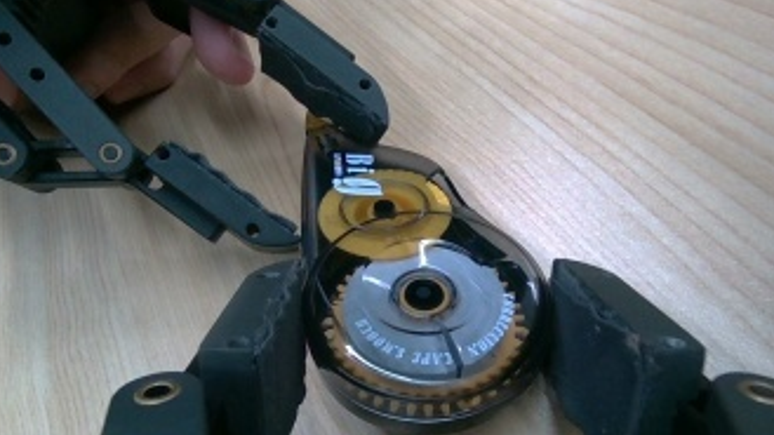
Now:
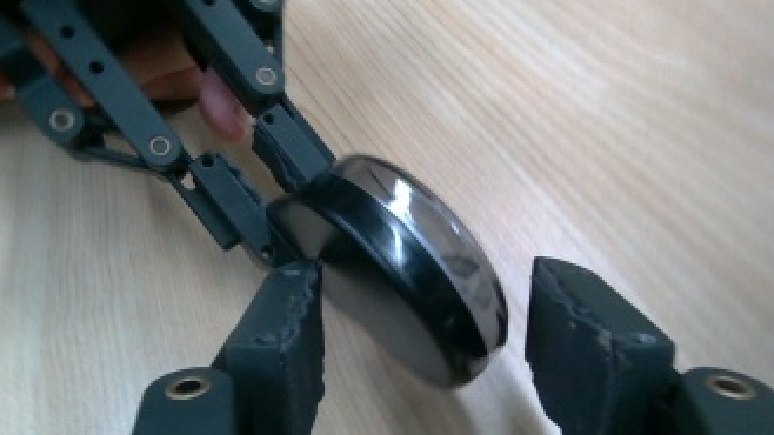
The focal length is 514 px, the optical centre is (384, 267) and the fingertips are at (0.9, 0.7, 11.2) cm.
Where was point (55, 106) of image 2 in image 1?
out of view
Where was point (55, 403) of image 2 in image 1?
[68, 422]
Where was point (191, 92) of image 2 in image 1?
[163, 81]
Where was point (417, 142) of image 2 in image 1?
[392, 90]
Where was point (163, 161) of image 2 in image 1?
[117, 167]
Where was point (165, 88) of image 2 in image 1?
[134, 86]
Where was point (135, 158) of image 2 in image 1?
[93, 172]
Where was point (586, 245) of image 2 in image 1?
[588, 167]
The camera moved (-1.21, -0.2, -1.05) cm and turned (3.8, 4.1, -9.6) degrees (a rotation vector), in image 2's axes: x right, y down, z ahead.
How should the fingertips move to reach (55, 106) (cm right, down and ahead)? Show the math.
Same point in image 1: out of view, so can't triangulate
Depth by eye ≈ 12.0 cm
Right of the camera = (x - centre x) * depth / focal length = (55 - 384) * 12.0 / 514 = -7.7 cm
Down from the camera = (y - centre y) * depth / focal length = (106 - 267) * 12.0 / 514 = -3.8 cm
Offset = (right, down, depth) - fingertips = (-7.7, -3.8, 12.0) - (0.9, 0.7, 11.2) = (-8.6, -4.5, 0.8) cm
Between the fingers? no
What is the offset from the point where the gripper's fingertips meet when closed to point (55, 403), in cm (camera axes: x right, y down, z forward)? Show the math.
Same point in image 1: (68, 422)
Lens distortion: small
With the camera's turn undone = (68, 422) rotated by (-3.8, -4.1, 9.6) degrees = (-18, 406)
Shift in x = -18 - 55 = -73 px
Pixels from centre = -18 - 384 = -402 px
Depth = (focal length * move right - pixels from centre * move ahead) / shift = (514 * (-1.21) - (-402) * (-1.05)) / (-73) = (-621.94 - 422.1) / (-73) = -1044.04 / (-73) = 14.3 cm
Right of the camera = (x - centre x) * depth / focal length = (55 - 384) * 14.3 / 514 = -9.2 cm
Down from the camera = (y - centre y) * depth / focal length = (403 - 267) * 14.3 / 514 = 3.8 cm
Offset = (right, down, depth) - fingertips = (-9.2, 3.8, 14.3) - (0.9, 0.7, 11.2) = (-10.1, 3.1, 3.1) cm
Between the fingers? no
